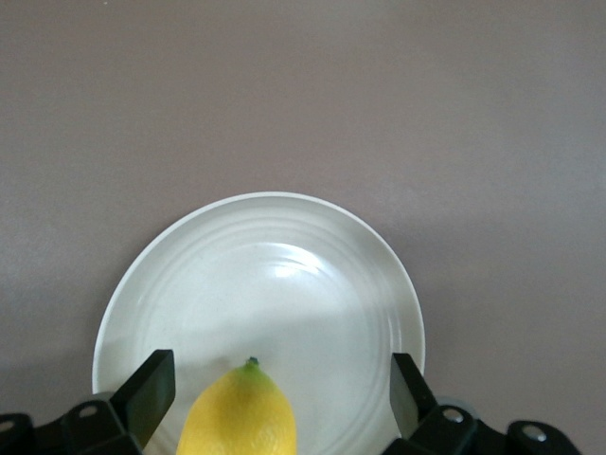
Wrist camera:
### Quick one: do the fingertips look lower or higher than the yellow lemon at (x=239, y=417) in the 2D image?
higher

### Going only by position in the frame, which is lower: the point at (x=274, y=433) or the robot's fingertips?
the point at (x=274, y=433)

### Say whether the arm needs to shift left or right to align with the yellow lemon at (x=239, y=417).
left

